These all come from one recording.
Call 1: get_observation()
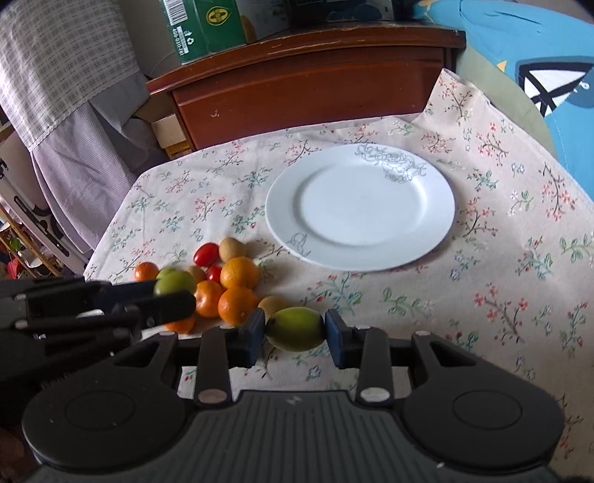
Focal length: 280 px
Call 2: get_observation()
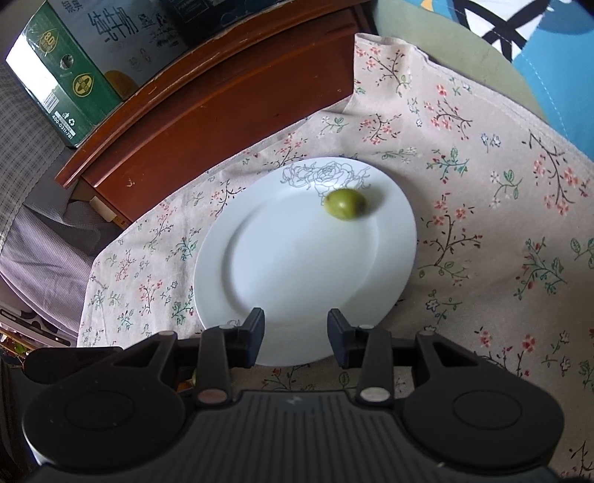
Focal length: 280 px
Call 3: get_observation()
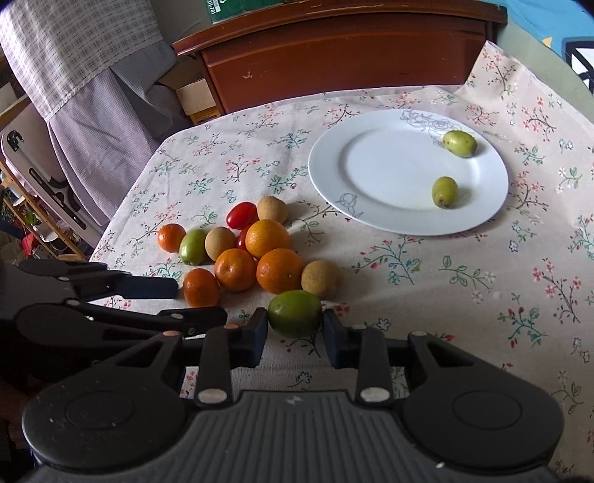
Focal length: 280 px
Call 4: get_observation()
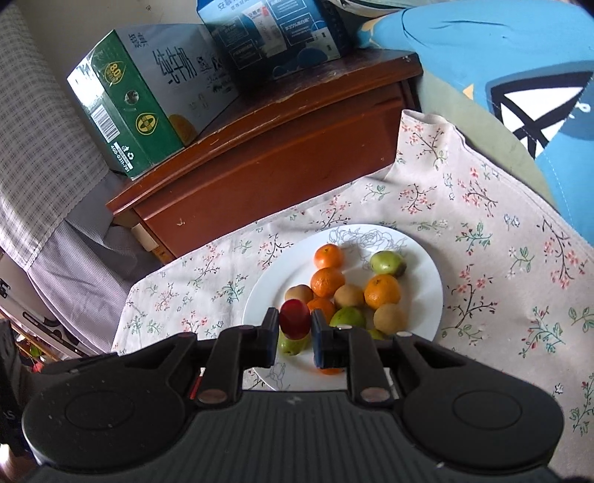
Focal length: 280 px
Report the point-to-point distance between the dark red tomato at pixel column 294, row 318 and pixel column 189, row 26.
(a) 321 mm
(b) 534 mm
(b)

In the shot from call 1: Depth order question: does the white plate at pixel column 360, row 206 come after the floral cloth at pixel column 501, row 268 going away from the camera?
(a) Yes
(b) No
(a)

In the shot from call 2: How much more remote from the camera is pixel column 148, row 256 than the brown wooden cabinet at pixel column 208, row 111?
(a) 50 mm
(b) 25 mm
(a)

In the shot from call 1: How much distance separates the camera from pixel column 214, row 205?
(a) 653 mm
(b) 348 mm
(b)

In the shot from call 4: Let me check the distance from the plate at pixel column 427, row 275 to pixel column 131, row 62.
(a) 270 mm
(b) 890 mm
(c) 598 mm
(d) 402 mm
(d)

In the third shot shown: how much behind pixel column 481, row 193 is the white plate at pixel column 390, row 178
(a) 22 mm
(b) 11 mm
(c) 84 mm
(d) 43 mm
(d)

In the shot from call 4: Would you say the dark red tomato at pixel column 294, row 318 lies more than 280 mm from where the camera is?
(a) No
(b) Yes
(a)

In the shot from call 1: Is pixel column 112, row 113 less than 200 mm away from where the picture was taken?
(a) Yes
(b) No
(b)

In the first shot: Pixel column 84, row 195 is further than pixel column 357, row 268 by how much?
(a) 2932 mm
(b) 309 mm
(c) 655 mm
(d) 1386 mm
(b)

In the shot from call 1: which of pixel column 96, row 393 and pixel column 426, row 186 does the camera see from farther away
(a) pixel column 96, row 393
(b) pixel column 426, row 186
(b)

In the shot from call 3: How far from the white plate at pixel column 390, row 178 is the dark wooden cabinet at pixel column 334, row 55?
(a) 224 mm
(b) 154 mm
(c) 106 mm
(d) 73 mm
(a)

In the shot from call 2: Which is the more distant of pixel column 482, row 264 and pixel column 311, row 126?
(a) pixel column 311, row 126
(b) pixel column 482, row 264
(a)

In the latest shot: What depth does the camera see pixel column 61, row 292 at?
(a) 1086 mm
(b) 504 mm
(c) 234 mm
(b)

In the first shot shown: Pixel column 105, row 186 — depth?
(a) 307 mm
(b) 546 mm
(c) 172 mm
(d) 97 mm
(b)

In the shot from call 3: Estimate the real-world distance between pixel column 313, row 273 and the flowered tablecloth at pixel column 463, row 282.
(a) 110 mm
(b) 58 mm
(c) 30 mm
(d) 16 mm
(a)

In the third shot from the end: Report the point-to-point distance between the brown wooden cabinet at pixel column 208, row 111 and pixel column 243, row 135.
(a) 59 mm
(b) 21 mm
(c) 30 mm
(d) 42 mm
(a)

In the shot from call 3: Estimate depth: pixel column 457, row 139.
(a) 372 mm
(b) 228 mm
(b)

